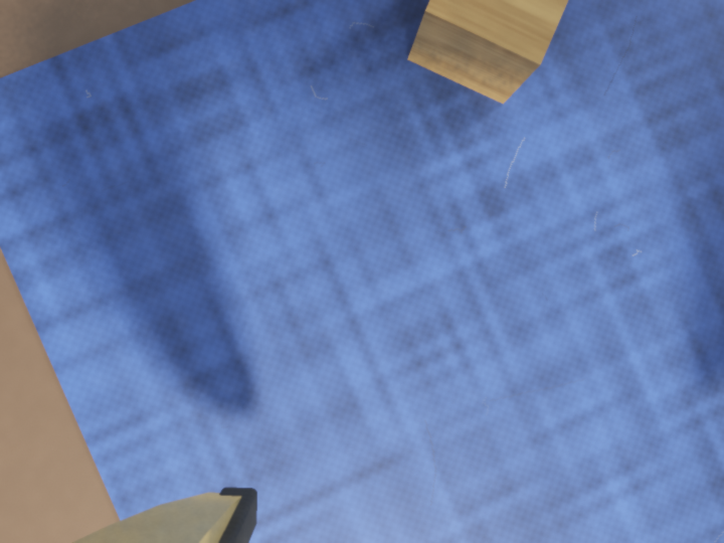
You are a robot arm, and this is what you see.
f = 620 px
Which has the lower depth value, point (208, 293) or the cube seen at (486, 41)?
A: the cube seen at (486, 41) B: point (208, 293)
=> A: the cube seen at (486, 41)
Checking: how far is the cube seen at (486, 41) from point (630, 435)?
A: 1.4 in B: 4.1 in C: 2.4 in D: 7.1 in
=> B: 4.1 in
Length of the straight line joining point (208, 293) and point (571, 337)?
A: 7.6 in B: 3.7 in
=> B: 3.7 in
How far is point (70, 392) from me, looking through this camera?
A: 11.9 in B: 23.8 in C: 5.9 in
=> C: 5.9 in
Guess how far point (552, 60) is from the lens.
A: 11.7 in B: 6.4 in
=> B: 6.4 in
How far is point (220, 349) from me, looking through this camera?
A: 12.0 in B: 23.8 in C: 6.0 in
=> C: 6.0 in
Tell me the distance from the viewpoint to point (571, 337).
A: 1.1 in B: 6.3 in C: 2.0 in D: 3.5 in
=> B: 6.3 in
